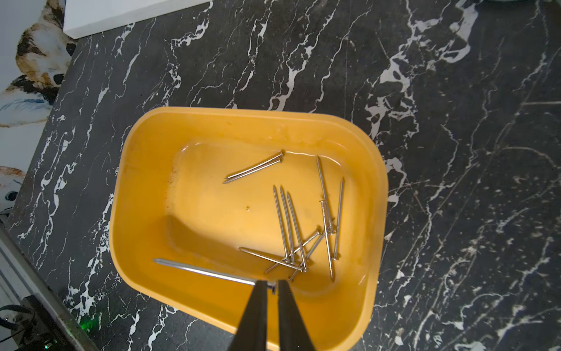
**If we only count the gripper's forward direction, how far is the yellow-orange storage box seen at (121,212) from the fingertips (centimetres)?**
11.0 centimetres

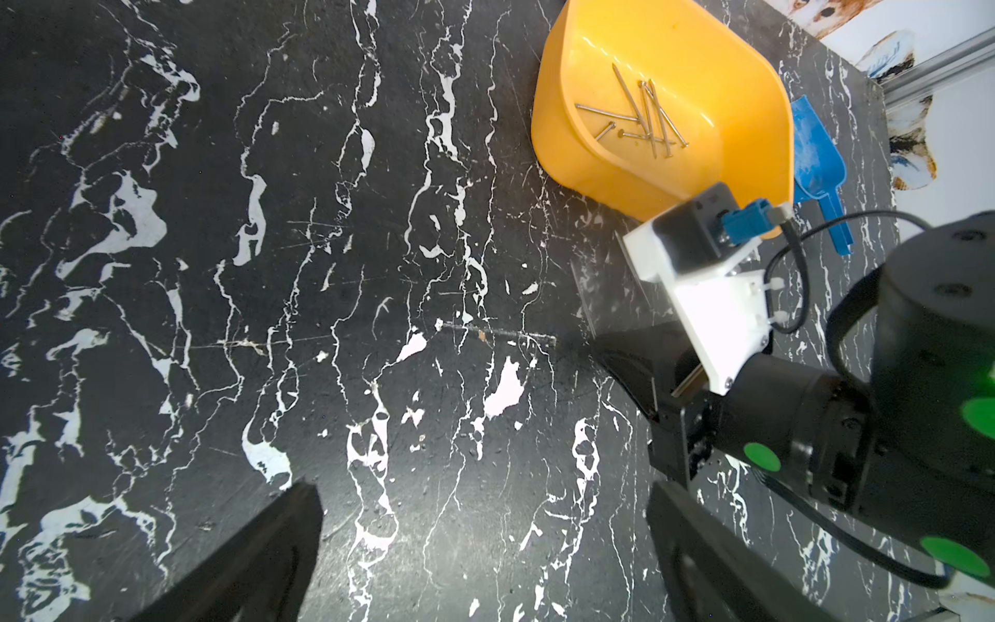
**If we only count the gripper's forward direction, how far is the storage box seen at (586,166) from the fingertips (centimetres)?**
19.7 centimetres

